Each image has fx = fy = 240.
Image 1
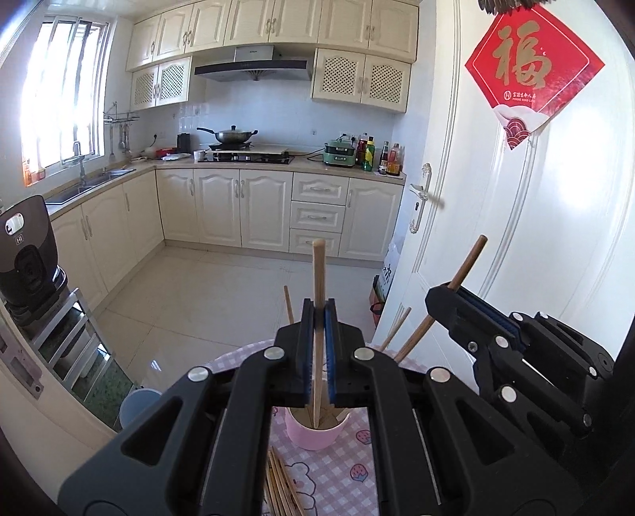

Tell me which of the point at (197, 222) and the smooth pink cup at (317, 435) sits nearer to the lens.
the smooth pink cup at (317, 435)
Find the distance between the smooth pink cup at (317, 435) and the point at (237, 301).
roughly 141 cm
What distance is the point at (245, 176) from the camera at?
roughly 171 cm
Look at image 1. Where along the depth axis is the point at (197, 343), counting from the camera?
roughly 117 cm
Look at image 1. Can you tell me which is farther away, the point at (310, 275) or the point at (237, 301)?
the point at (310, 275)
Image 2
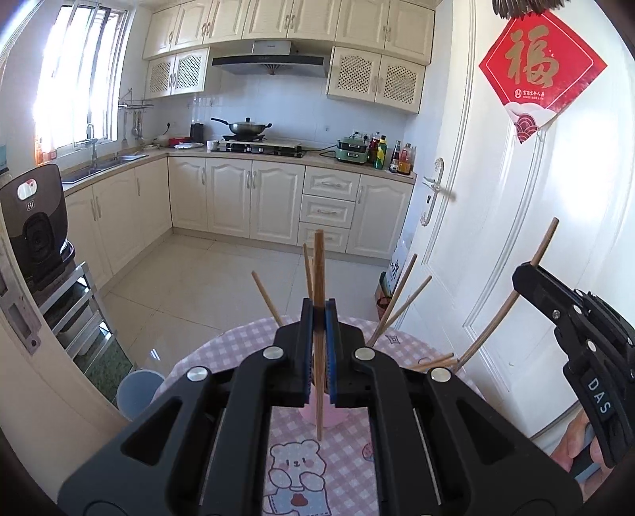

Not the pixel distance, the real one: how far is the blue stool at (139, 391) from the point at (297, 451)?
roughly 79 cm
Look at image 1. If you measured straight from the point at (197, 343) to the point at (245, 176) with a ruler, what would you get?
roughly 120 cm
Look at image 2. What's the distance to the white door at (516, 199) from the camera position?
roughly 41 cm
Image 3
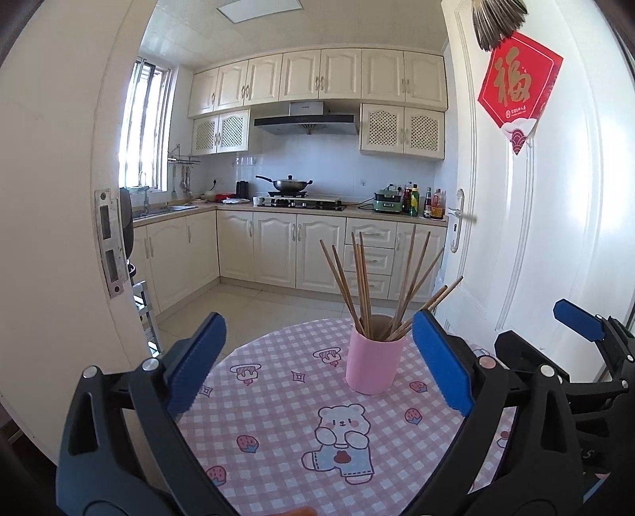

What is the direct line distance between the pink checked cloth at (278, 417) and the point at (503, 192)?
roughly 76 cm
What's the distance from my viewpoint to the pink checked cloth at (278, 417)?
roughly 27 cm
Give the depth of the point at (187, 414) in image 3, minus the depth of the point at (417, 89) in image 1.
-117 cm
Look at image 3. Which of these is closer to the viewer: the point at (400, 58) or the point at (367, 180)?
the point at (400, 58)
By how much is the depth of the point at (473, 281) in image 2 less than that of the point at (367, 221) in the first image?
130 cm
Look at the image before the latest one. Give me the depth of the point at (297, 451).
roughly 24 cm
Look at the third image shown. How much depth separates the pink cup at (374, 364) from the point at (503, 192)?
roughly 25 cm
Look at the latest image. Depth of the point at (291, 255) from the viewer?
roughly 209 cm
